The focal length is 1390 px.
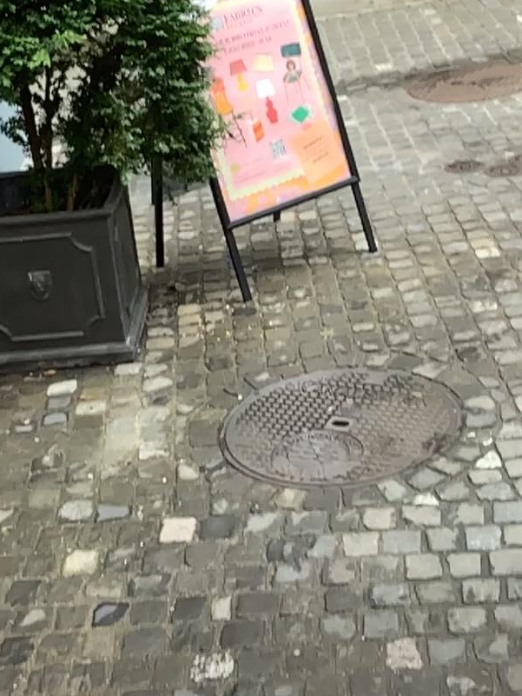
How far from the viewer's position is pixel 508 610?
127 inches

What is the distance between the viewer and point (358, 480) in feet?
12.4

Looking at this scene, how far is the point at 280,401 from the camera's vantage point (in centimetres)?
424

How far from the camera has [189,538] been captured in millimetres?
3616

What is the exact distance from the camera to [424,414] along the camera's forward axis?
405cm

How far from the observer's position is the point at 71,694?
10.3ft

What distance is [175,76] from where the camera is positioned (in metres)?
4.58

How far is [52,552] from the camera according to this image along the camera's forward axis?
3631 millimetres
